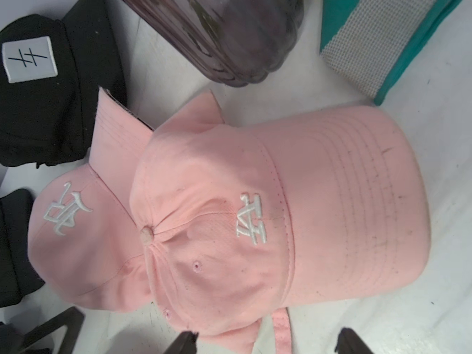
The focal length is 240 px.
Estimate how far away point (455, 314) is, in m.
0.153
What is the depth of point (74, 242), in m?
0.252
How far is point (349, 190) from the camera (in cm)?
13.5
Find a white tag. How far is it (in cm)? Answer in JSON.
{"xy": [27, 55], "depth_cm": 27.9}
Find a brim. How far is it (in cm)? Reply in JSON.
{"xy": [18, 201], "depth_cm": 43.1}
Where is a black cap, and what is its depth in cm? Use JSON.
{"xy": [37, 112], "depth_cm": 28.5}
